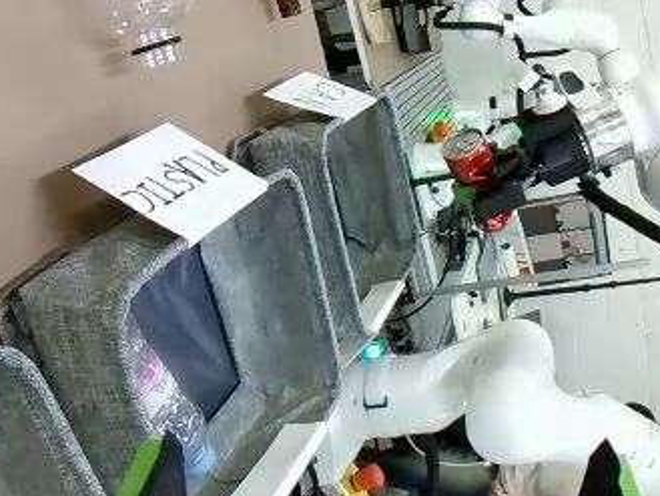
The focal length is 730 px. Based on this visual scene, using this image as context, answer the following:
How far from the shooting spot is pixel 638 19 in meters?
3.050

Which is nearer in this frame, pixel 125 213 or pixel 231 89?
pixel 125 213

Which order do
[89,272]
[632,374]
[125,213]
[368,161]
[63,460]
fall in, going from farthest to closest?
[632,374]
[368,161]
[125,213]
[89,272]
[63,460]

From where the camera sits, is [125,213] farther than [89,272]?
Yes

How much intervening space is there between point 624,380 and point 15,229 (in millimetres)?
3739

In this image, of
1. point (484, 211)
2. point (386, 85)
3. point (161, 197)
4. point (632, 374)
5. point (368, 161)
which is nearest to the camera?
point (161, 197)

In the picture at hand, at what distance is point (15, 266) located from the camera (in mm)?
436

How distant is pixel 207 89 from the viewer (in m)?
0.698

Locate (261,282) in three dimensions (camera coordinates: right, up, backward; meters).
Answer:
(-0.062, -0.031, -0.661)

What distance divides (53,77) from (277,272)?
0.879 feet

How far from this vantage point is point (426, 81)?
7.978 feet

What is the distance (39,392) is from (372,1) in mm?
1774

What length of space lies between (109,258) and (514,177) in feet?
1.583

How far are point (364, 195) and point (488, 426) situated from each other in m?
0.346

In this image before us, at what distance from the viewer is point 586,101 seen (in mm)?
780

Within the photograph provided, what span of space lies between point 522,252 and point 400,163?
2164 millimetres

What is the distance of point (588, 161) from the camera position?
0.770 m

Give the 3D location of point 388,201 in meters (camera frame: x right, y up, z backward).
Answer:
(0.078, 0.062, -0.973)

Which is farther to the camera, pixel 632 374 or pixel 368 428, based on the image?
pixel 632 374

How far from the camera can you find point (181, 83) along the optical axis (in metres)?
0.654

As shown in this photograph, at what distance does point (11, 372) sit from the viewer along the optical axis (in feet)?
1.022

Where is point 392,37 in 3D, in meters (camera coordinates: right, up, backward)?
(0.180, 0.614, -2.057)

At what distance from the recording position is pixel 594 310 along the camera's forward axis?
351.9cm
